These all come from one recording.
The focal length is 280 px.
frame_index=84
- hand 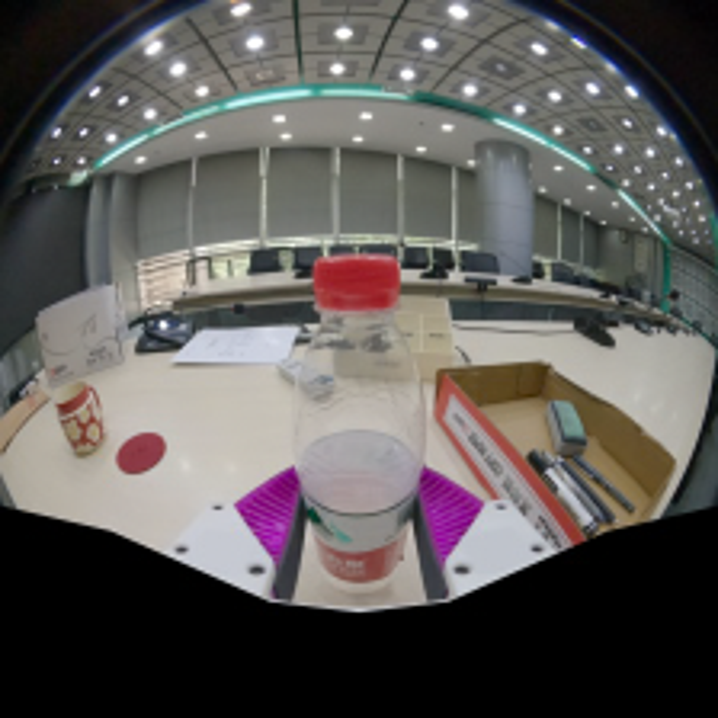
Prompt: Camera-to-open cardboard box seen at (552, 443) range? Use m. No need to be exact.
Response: Its depth is about 0.3 meters.

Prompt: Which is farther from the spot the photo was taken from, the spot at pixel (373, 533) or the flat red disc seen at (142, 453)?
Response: That's the flat red disc seen at (142, 453).

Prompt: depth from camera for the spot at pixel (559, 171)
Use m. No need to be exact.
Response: Around 3.4 meters.

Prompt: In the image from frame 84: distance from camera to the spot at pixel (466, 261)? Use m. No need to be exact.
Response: About 3.1 meters.

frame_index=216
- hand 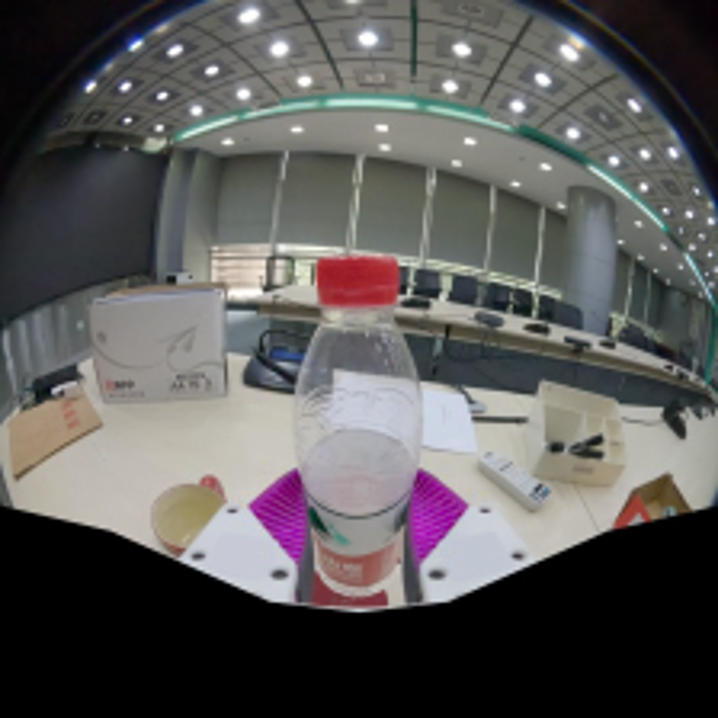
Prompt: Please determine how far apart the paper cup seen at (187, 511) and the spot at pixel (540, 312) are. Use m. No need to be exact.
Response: 6.4 meters or so.

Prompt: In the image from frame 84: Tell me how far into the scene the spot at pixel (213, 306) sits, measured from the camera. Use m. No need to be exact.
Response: 1.7 meters or so.

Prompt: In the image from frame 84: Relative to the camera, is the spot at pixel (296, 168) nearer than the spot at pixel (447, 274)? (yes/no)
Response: No

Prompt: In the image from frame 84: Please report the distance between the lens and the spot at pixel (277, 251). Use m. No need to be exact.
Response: I'd say 4.4 meters.

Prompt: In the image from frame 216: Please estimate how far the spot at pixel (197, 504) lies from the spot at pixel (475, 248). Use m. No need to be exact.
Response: Roughly 5.7 meters.

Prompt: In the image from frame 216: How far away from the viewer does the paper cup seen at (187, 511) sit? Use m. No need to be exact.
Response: It's about 0.2 meters away.

